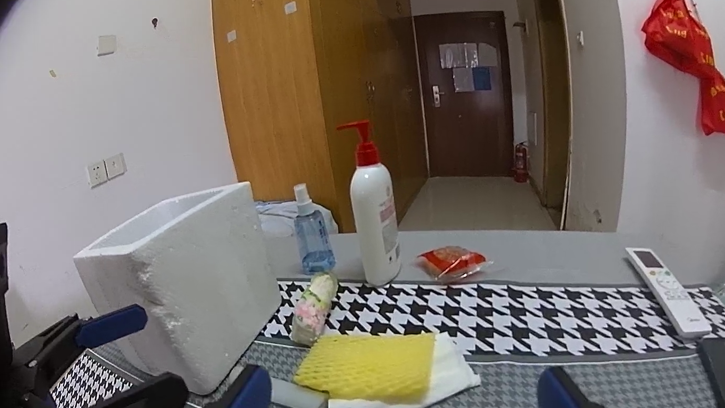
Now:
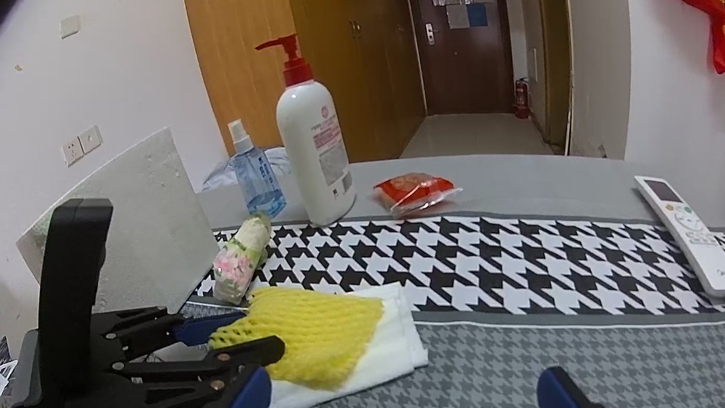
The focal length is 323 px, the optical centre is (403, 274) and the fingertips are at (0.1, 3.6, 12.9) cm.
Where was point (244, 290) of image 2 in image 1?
[319, 335]
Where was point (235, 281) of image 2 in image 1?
[313, 326]
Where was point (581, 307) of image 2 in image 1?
[585, 350]
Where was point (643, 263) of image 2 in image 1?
[630, 317]
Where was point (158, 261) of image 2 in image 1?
[236, 304]
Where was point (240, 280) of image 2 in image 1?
[317, 326]
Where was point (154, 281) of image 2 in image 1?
[233, 321]
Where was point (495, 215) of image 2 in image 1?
[518, 283]
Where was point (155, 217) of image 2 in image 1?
[236, 264]
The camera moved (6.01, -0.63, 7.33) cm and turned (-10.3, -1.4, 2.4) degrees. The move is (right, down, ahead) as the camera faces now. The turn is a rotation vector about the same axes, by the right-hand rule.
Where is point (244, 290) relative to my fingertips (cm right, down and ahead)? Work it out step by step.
Match in image 1: (319, 335)
Lens distortion: too large to triangulate
Estimated depth ≈ 25.4 cm
Right of the camera ≈ -13.6 cm
Down from the camera ≈ 1.3 cm
Offset = (right, down, depth) - fingertips = (-13.6, 1.3, 25.4) - (0.1, 3.6, 12.9) = (-13.7, -2.3, 12.5) cm
Between the fingers? no
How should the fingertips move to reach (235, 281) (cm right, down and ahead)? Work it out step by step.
Match in image 1: (313, 326)
Lens distortion: too large to triangulate
Estimated depth ≈ 24.3 cm
Right of the camera ≈ -14.0 cm
Down from the camera ≈ 0.6 cm
Offset = (right, down, depth) - fingertips = (-14.0, 0.6, 24.3) - (0.1, 3.6, 12.9) = (-14.1, -3.0, 11.4) cm
Between the fingers? no
